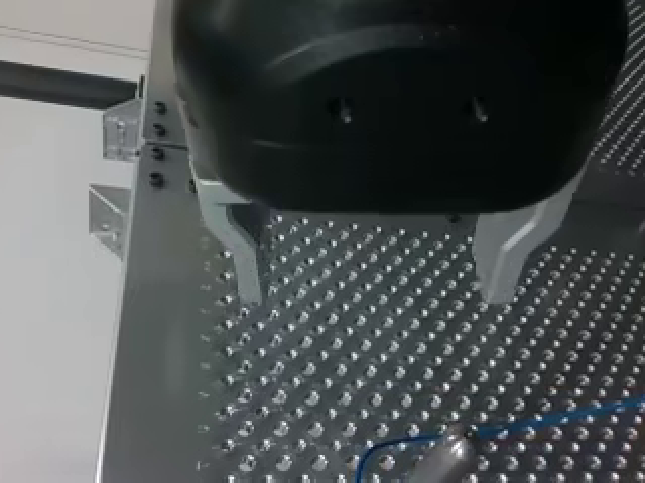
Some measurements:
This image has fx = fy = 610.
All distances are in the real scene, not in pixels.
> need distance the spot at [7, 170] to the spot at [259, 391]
26.2 centimetres
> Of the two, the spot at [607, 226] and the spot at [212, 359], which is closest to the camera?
the spot at [212, 359]
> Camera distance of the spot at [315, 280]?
42.8 centimetres
